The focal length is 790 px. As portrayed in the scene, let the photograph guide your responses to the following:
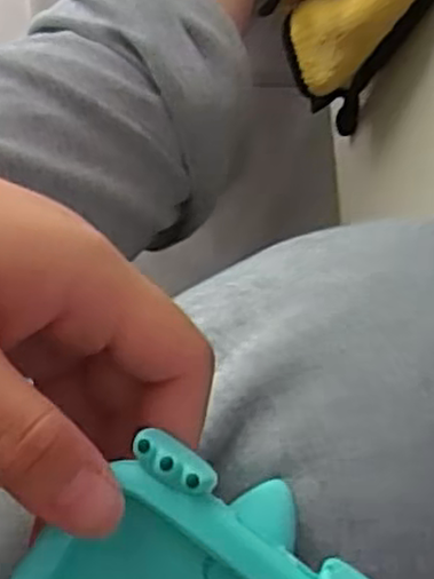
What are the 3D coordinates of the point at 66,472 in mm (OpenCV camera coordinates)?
(-32, 38, 166)

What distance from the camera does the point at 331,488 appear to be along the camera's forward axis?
21.8cm

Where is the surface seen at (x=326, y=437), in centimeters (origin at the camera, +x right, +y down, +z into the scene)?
(2.8, 3.9, 22.0)

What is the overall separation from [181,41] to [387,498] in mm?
344

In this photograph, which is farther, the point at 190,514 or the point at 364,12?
the point at 364,12

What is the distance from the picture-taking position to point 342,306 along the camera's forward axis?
9.38 inches

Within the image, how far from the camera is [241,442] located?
222mm

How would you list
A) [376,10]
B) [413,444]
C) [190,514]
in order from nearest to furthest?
[190,514] < [413,444] < [376,10]

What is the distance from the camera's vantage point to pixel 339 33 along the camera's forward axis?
0.412m

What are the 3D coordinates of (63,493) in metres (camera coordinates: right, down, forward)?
(-0.032, 0.042, 0.168)

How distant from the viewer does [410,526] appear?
0.219m

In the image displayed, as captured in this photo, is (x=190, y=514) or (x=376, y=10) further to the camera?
(x=376, y=10)

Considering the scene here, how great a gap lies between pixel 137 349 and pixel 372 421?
2.84 inches

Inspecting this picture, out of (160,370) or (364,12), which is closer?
(160,370)

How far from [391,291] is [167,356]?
0.084 m

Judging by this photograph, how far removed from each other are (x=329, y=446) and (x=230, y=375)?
0.105 ft

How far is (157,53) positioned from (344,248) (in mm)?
240

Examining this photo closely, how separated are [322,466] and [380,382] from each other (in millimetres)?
27

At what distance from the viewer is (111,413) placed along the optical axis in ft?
0.667

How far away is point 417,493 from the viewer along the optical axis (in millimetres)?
218

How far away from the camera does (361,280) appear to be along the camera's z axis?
0.803 feet

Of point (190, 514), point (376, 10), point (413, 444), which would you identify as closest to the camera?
point (190, 514)

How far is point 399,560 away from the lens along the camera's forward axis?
21.9 centimetres
